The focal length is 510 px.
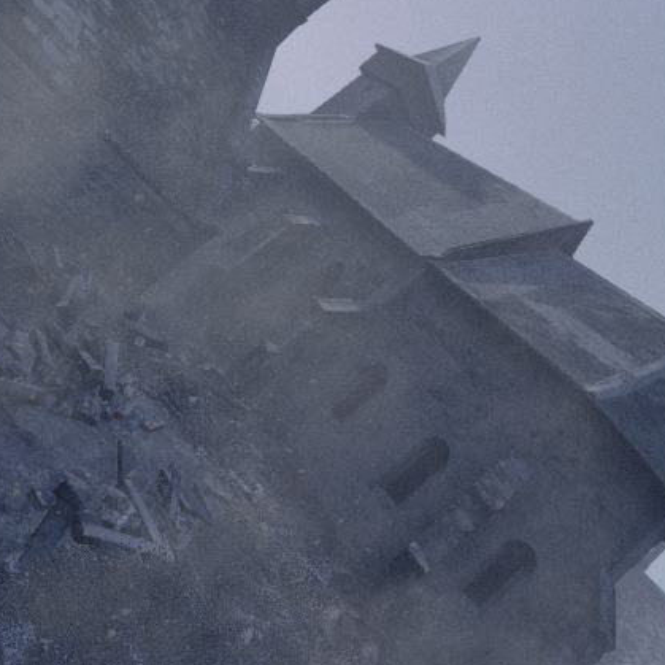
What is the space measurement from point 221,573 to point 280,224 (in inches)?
476

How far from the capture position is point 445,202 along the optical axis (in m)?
18.5

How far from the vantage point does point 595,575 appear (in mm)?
10983

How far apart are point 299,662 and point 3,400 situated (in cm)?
554

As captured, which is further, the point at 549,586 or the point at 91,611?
the point at 549,586

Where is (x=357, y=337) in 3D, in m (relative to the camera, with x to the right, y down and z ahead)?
(0.85, 0.13, 15.34)

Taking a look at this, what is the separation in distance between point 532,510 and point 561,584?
181 cm

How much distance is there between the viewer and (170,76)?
12955 millimetres

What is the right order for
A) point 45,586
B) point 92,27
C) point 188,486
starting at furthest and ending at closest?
1. point 92,27
2. point 188,486
3. point 45,586

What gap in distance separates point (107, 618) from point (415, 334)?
34.5ft

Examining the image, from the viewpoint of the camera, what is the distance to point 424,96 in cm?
2598

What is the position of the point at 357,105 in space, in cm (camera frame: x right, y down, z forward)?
(142, -1172, 2585)

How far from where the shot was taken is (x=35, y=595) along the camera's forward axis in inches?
195

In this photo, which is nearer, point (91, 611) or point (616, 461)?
point (91, 611)

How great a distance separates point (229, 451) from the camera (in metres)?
11.8

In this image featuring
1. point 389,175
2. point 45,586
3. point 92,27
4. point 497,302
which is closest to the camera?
point 45,586

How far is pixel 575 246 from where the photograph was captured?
18450 mm

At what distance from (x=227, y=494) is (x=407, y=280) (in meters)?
7.89

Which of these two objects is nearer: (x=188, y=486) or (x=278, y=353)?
(x=188, y=486)

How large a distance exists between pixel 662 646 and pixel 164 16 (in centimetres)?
4151

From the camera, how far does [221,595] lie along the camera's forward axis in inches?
304

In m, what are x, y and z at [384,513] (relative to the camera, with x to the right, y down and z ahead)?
(1.32, 4.33, 12.25)

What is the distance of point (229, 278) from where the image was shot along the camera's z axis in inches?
682
